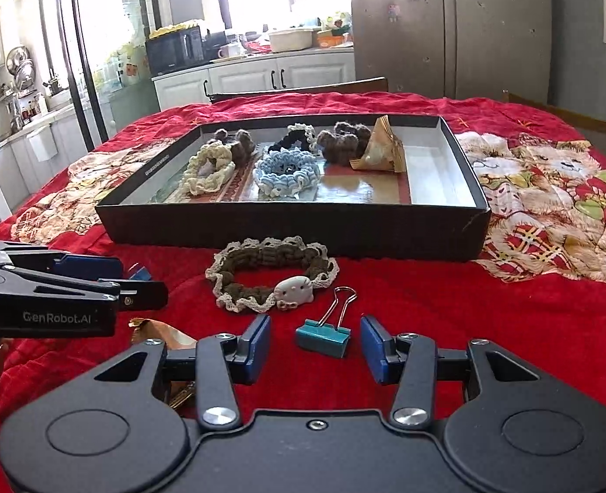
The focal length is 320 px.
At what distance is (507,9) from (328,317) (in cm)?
149.2

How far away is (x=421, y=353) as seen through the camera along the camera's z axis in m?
0.081

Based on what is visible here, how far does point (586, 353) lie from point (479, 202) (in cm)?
12.3

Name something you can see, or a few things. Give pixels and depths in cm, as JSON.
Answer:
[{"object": "small white animal charm", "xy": [296, 290], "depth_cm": 18.8}, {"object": "teal binder clip", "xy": [323, 338], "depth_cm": 15.7}, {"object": "black microwave", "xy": [174, 50], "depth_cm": 169.1}, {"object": "red quilted cloth", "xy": [428, 317], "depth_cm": 17.1}]

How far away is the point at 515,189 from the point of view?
0.849 feet

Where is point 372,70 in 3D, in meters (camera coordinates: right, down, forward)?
(0.293, -0.757, 1.239)

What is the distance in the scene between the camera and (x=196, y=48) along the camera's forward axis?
165.5cm

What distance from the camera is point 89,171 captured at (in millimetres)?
467

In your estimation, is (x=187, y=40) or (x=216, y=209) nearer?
(x=216, y=209)

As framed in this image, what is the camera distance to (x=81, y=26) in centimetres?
120.5

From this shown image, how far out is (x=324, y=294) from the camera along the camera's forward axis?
19.6 centimetres

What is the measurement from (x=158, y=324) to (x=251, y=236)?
0.109 meters

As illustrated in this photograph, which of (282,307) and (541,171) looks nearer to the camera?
(282,307)

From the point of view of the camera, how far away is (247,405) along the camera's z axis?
143mm

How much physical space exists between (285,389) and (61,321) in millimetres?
112

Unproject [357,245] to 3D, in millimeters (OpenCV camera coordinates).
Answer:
(36, -1, 213)

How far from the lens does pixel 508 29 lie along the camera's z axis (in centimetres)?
93.4
